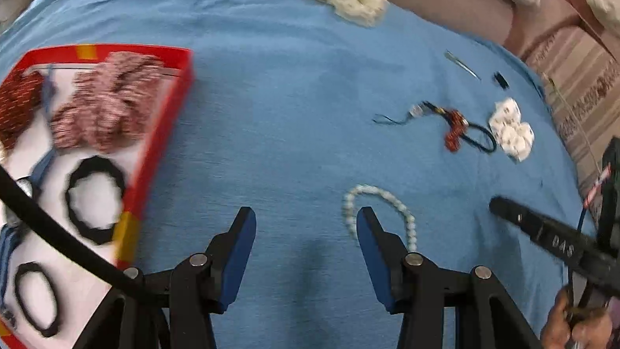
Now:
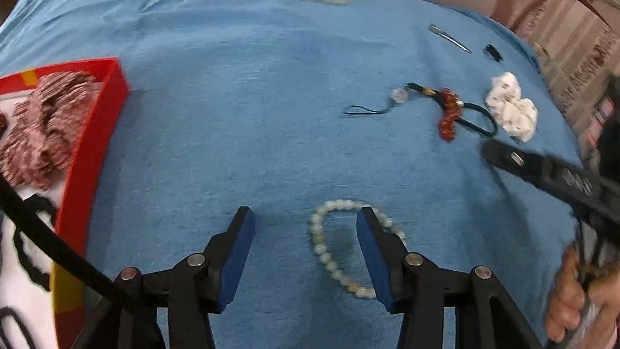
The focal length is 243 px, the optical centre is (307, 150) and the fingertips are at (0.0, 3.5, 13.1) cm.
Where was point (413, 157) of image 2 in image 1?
[424, 162]
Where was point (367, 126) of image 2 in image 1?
[388, 133]
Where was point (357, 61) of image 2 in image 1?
[382, 79]
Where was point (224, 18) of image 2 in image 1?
[274, 29]
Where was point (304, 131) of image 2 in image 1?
[339, 131]
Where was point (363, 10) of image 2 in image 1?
[389, 34]
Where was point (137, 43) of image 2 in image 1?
[195, 39]
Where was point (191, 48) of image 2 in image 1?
[246, 51]
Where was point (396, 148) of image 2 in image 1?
[411, 153]
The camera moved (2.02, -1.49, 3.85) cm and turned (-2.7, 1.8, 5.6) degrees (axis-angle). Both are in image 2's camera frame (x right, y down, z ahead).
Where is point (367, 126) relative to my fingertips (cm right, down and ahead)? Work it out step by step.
Match in image 1: (388, 133)
Lens distortion: too large to triangulate
Estimated depth ≈ 17.0 cm
Right of the camera = (x - centre x) · depth / focal length = (367 - 307) · 17.0 / 243 = 4.2 cm
Down from the camera = (y - centre y) · depth / focal length = (126 - 150) · 17.0 / 243 = -1.7 cm
From the fingertips = (right, down, depth) - fingertips = (4.2, -1.7, 17.0) - (0.0, 3.5, 13.1) = (4.2, -5.2, 3.9) cm
Between the fingers? no
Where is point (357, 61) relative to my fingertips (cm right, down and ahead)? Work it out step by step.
Match in image 1: (382, 79)
Lens distortion: too large to triangulate
Estimated depth ≈ 20.5 cm
Right of the camera ≈ 4.5 cm
Down from the camera ≈ -8.0 cm
From the fingertips = (right, down, depth) - fingertips = (4.5, -8.0, 20.5) - (0.0, 3.5, 13.1) = (4.5, -11.5, 7.4) cm
Between the fingers? no
